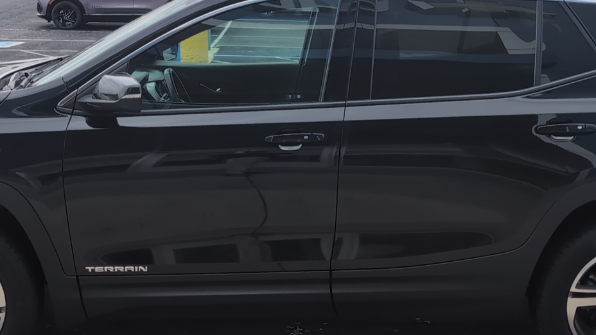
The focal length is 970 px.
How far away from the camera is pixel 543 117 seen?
409cm

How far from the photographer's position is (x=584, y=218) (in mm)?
4219

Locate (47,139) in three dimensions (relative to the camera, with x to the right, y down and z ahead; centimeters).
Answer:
(-103, -11, 398)

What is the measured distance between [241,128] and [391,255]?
84cm

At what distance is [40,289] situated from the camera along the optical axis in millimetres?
4193

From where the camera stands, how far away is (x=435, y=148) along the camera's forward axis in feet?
13.3

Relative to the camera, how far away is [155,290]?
13.5 ft

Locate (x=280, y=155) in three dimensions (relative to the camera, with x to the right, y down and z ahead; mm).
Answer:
(-73, -49, 4005)

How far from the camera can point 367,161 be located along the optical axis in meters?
4.03

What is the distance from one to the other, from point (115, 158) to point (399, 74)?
1.24 metres

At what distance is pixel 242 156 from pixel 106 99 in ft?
1.95

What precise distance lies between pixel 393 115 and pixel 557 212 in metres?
0.81

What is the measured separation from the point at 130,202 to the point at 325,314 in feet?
3.19

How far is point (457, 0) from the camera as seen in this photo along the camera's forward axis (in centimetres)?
422

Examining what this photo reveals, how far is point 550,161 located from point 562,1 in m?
0.72

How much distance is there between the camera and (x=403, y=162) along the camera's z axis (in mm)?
4043

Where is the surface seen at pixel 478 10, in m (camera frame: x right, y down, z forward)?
(0.78, -0.68, 4.22)

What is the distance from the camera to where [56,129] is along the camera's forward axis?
13.1ft
